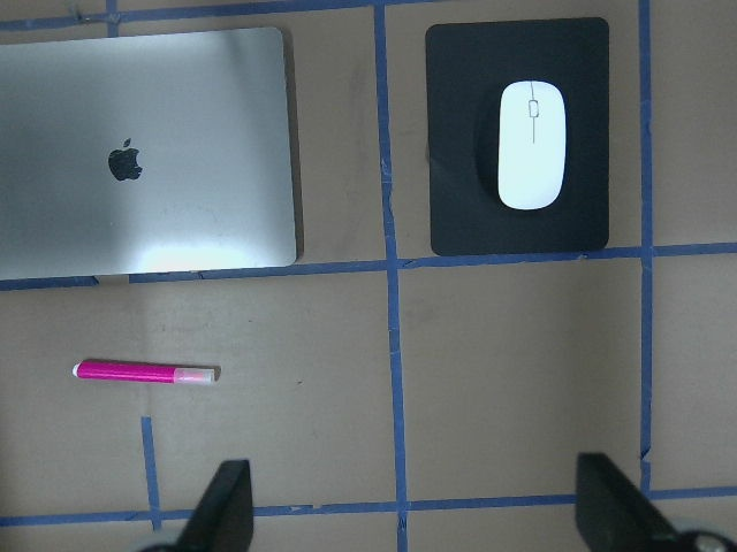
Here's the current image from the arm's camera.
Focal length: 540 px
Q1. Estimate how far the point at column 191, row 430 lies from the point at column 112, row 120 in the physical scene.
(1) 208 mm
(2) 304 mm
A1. 2

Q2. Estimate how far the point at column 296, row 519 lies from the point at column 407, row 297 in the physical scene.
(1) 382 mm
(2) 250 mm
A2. 2

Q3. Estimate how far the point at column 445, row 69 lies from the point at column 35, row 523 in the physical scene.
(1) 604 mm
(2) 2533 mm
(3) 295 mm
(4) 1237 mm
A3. 1

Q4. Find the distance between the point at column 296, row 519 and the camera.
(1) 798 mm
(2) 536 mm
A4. 2

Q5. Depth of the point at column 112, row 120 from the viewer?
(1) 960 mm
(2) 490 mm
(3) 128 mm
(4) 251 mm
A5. 2

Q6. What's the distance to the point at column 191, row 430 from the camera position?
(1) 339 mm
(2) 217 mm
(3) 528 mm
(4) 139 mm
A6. 3

